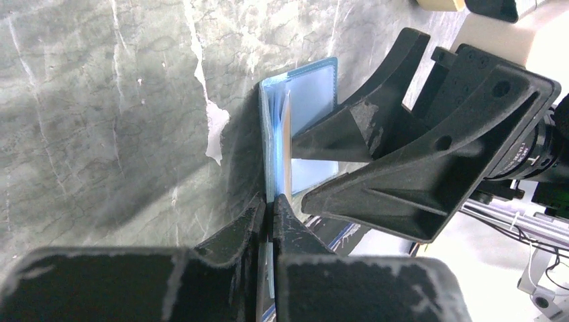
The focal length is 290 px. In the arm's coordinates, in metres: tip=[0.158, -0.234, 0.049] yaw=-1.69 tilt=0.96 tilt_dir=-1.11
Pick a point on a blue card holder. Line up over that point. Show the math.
Blue card holder: pixel (299, 90)
Spot straight below the gripper: (216, 171)
Gap right in the picture: about 0.072 m
Gap up in the picture: about 0.041 m
Picture right, in the arm's axes = (cos(yaw), sin(yaw)) = (cos(-1.69), sin(-1.69)) = (-0.119, -0.993)
Picture up, in the arm's axes = (-sin(yaw), cos(yaw)) = (0.993, -0.119)
Move = gap right * picture right + gap up * picture up = 0.072 * (-0.119, -0.993) + 0.041 * (0.993, -0.119) = (0.032, -0.076) m
Goal = tip + move = (0.158, -0.234) + (0.032, -0.076) = (0.190, -0.310) m
Distance to move = sqrt(0.032^2 + (-0.076)^2) = 0.082 m
Already lined up (within 0.02 m)? 0.082 >= 0.02, so no
